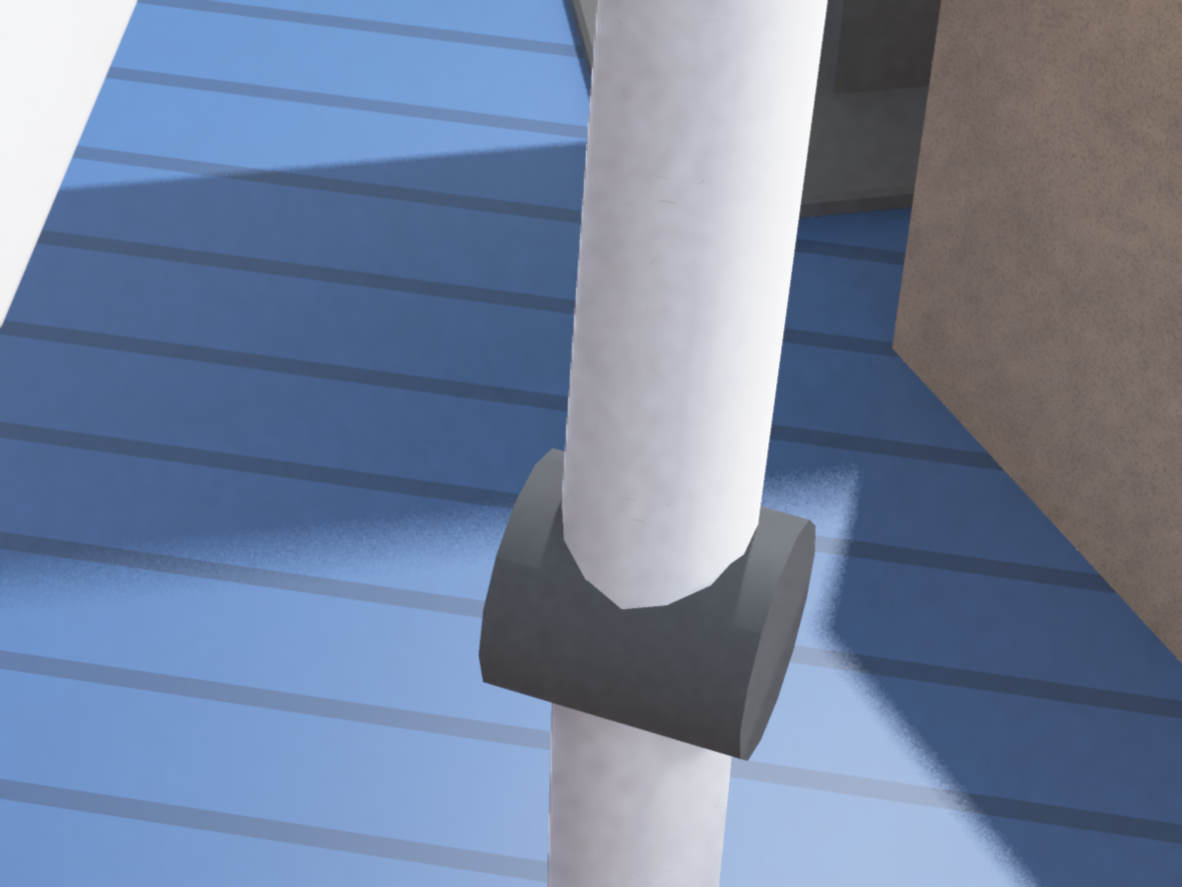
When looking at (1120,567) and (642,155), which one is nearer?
(642,155)

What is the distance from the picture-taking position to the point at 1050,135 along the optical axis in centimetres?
79.7

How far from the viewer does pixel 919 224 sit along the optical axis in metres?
0.88

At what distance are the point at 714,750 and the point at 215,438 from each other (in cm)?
34.9

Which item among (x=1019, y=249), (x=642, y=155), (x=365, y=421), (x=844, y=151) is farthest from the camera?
(x=844, y=151)

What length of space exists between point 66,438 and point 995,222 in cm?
29.7

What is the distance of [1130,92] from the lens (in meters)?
0.76

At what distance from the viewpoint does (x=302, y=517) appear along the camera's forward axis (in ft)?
2.84

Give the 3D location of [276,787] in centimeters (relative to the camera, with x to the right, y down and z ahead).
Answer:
(-8.9, 9.7, 79.3)

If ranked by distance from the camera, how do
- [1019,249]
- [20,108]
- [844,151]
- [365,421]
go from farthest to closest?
[844,151] > [365,421] > [1019,249] > [20,108]

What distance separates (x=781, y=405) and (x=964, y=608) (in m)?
0.10

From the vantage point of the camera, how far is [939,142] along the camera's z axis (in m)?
0.85

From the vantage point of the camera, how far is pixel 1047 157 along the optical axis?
2.633 ft

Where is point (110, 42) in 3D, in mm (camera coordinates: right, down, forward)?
(-38, -32, 223)

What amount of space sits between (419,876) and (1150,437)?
24.3 centimetres

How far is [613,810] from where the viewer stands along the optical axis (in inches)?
24.03

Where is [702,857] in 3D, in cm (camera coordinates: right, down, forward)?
(2.5, 9.3, 63.3)

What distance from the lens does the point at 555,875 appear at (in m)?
0.65

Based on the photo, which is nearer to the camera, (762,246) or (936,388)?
(762,246)

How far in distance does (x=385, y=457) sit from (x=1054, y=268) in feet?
0.71

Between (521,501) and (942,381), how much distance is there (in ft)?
1.16

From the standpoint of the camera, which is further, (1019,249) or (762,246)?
(1019,249)

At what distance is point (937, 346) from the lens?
2.944 ft
